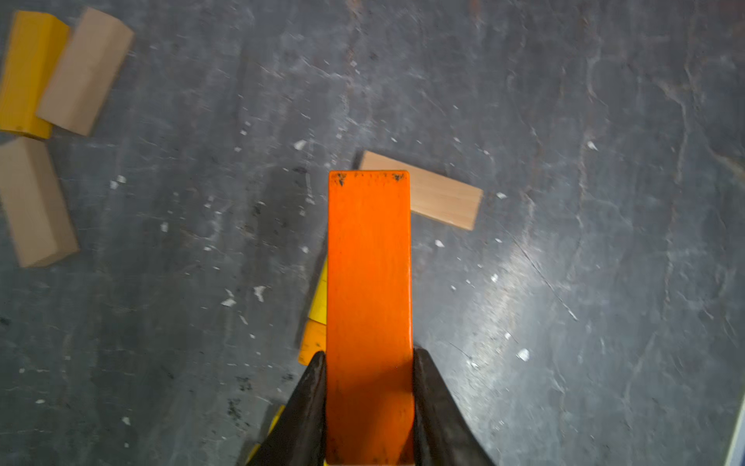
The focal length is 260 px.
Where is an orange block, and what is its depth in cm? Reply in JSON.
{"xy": [368, 319], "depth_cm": 7.7}
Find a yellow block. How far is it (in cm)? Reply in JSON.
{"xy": [316, 314], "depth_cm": 18.1}
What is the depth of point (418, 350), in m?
0.090
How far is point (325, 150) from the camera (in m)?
0.204
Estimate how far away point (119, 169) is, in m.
0.207
